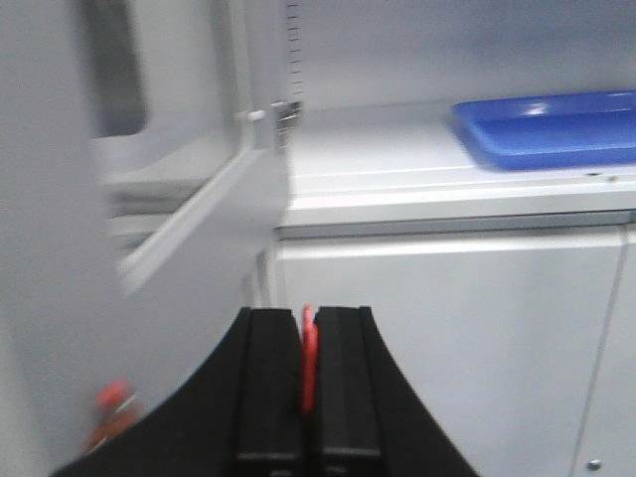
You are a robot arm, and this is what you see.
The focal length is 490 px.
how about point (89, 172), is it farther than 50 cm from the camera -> no
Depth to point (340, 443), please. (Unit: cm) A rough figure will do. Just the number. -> 7
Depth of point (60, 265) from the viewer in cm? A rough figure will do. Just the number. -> 21
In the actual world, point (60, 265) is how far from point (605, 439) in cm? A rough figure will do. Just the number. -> 80
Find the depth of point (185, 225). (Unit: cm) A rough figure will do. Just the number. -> 34
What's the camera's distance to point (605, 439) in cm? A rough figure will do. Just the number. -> 72
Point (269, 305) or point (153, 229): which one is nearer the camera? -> point (153, 229)
